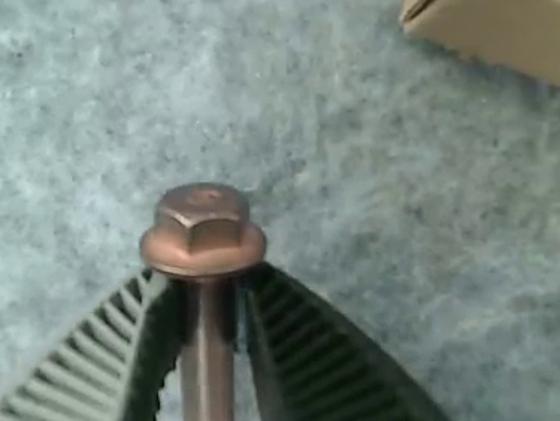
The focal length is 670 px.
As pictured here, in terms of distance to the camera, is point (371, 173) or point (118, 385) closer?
point (118, 385)

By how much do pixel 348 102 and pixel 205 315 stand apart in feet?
0.183

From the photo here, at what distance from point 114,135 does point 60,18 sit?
28 millimetres

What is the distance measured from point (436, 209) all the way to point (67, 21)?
8.8 centimetres

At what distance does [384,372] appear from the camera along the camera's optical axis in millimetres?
95

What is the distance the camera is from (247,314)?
114 mm

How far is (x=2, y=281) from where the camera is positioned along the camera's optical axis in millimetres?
142

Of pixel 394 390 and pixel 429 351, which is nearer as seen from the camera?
pixel 394 390

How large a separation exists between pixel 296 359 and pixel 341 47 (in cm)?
7.1

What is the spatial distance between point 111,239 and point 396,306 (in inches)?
2.41

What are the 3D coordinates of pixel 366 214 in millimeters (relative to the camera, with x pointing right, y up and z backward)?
(18, -1, -141)

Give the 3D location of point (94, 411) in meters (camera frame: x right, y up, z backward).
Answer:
(-0.024, -0.026, -0.088)

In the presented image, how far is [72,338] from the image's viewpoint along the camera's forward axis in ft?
0.329

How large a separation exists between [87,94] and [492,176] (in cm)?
8.7

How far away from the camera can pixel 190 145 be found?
5.57 inches

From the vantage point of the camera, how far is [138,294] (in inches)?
4.40

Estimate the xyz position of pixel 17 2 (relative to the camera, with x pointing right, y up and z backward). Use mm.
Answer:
(-56, 45, -142)

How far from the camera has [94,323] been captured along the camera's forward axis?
10.3 centimetres

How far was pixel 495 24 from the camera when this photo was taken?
0.382ft

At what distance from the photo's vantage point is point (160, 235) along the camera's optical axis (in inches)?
4.38

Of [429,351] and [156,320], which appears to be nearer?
[156,320]
